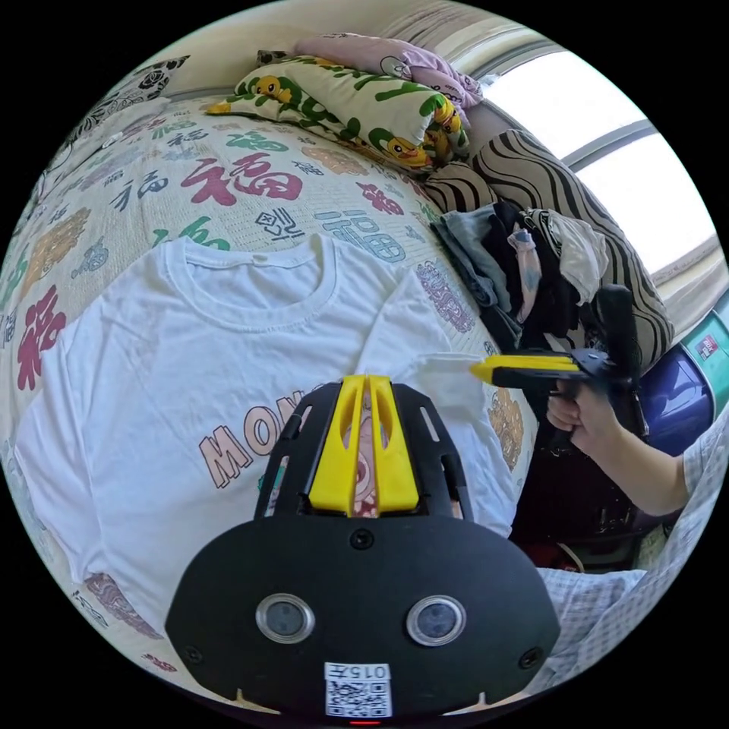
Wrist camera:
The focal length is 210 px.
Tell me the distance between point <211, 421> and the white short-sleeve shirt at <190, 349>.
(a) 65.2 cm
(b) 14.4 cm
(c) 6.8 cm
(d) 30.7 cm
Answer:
(c) 6.8 cm
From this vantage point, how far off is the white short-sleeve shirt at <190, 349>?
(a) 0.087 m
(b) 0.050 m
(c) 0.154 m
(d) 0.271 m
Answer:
(c) 0.154 m
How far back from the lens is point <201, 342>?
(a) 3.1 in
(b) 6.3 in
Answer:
(b) 6.3 in
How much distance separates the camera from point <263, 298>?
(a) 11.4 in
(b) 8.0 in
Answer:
(b) 8.0 in
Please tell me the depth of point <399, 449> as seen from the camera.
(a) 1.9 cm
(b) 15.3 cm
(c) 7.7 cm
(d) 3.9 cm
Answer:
(c) 7.7 cm
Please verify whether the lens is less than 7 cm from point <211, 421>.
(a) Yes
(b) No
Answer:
(b) No
